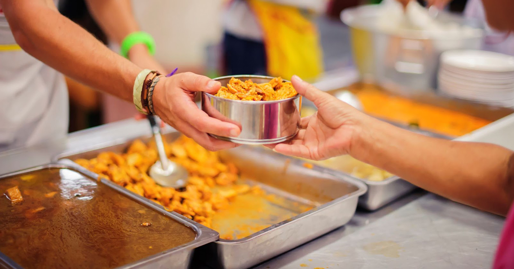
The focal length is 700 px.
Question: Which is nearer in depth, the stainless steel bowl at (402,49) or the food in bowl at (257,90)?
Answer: food in bowl

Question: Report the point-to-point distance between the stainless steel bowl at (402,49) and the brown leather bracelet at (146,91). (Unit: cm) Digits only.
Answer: 74.5

